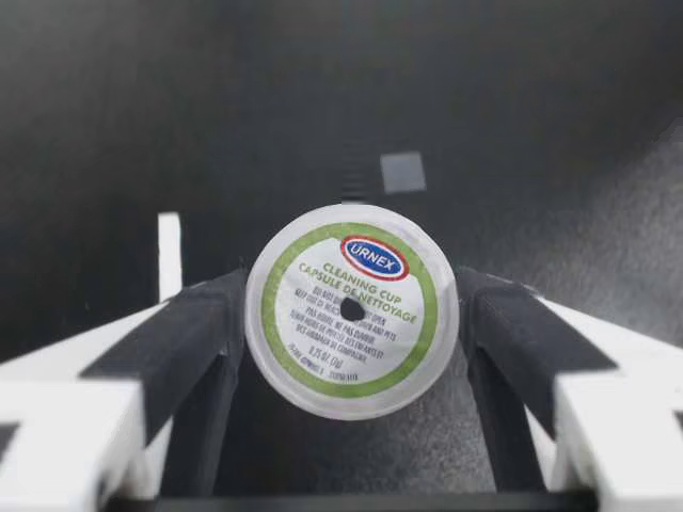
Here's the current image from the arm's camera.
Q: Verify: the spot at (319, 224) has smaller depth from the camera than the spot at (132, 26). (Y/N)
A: Y
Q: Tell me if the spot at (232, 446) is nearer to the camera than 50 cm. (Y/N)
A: Y
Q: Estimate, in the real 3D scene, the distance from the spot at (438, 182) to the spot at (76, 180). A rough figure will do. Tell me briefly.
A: About 16 cm, straight-line.
